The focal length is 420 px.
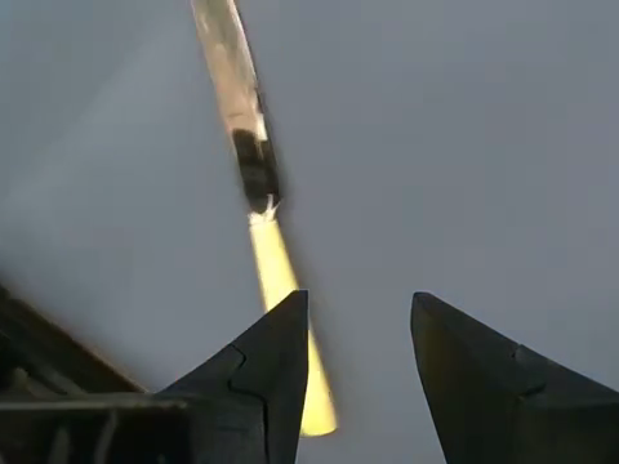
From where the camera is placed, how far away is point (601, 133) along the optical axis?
0.502 ft

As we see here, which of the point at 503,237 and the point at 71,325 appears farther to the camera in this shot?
the point at 71,325

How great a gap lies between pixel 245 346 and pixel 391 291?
124 mm

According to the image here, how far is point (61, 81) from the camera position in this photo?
0.17 metres

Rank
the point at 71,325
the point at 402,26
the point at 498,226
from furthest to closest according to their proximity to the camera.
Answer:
the point at 71,325, the point at 498,226, the point at 402,26

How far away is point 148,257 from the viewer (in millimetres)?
196

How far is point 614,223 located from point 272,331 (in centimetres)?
15.7

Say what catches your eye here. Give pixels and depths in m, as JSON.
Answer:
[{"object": "cream-handled knife", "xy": [255, 193], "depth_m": 0.174}]

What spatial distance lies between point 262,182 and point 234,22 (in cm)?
6.0

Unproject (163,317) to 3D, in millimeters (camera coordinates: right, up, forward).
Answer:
(-72, -42, 208)

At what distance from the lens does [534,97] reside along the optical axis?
15.2 centimetres

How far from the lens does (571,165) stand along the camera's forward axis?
158 millimetres

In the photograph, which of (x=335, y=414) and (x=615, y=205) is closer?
(x=615, y=205)

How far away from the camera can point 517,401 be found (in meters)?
0.06

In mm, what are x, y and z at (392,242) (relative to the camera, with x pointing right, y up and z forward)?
(36, -5, 179)

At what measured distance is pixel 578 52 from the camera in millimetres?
145

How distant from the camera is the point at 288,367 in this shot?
0.07 metres
